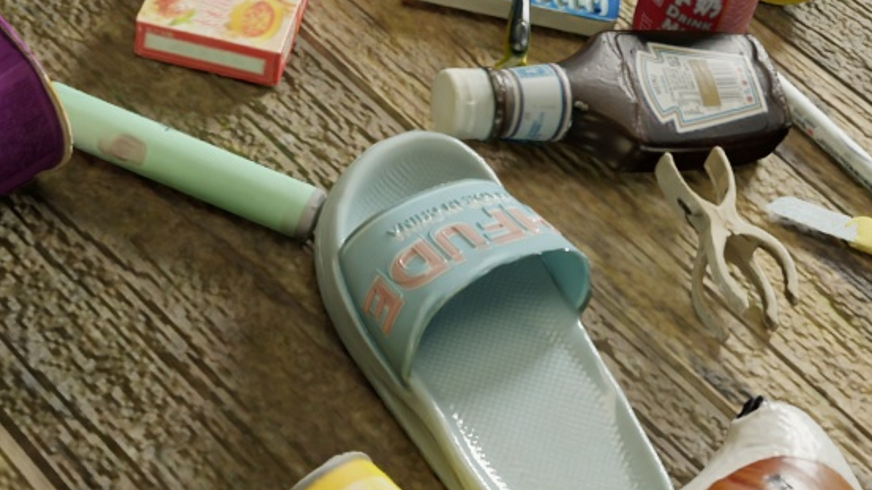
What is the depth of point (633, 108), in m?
0.741
